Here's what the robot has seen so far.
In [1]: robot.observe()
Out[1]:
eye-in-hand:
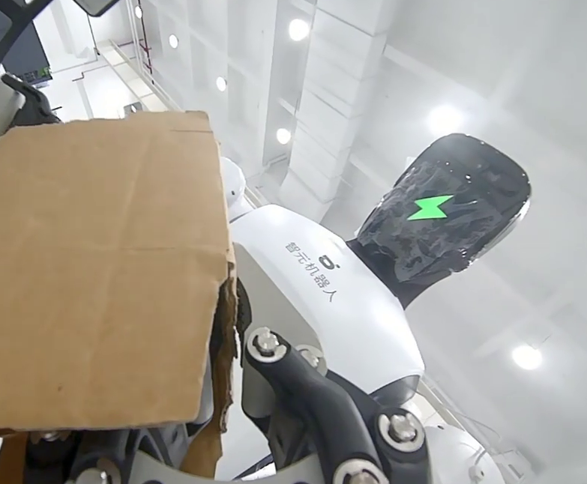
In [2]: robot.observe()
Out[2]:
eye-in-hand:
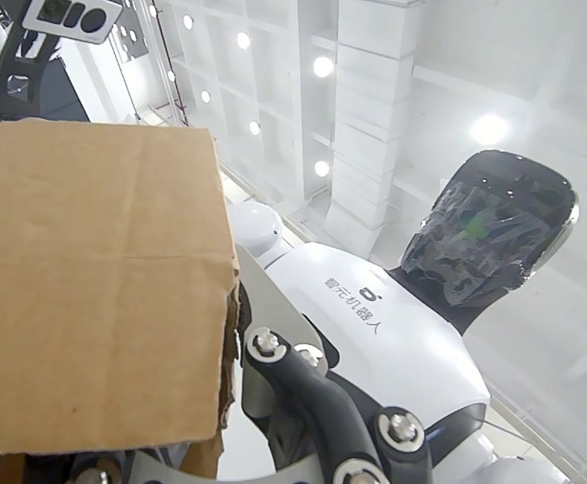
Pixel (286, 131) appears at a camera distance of 5.97 m.
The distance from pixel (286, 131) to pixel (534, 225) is 5.77 m.
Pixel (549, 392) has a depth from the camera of 4.80 m.
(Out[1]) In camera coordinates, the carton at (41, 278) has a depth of 0.06 m.
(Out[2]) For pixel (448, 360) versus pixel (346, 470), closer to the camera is pixel (346, 470).
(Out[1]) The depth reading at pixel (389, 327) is 0.41 m.
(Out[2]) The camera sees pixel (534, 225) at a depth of 0.49 m.
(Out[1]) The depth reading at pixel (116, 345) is 0.06 m.
